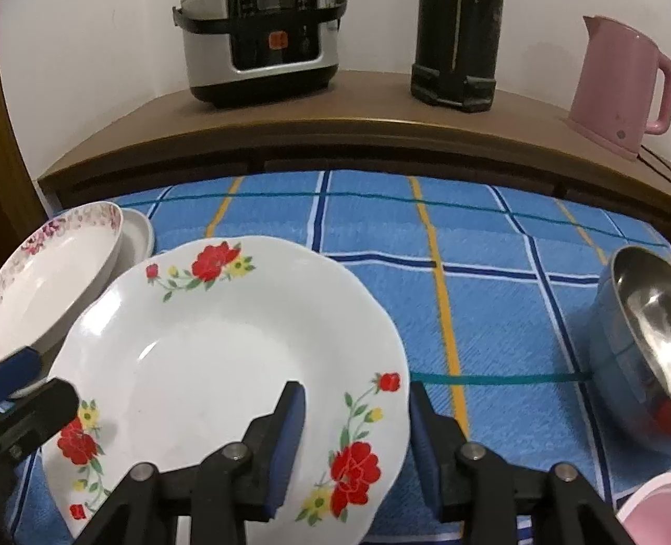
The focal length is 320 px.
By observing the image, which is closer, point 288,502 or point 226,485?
point 226,485

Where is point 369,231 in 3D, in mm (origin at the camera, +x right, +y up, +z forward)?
(23, 28, 217)

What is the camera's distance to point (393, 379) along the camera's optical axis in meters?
0.11

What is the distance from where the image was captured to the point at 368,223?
8.80 inches

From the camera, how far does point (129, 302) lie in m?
0.15

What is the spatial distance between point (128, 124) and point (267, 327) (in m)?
0.49

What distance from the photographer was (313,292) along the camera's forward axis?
154 millimetres

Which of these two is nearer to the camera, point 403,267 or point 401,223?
point 403,267

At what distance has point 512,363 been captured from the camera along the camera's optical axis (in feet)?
0.47

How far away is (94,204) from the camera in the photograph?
22.7cm

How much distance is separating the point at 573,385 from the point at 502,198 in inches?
7.33

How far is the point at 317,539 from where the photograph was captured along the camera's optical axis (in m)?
0.07

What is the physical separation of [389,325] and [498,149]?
259 millimetres

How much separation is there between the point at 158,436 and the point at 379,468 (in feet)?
0.34

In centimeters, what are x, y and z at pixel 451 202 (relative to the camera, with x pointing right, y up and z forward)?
(9.7, 6.1, 25.1)

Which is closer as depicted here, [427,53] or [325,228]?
[325,228]

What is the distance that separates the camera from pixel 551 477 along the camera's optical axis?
5.4 centimetres
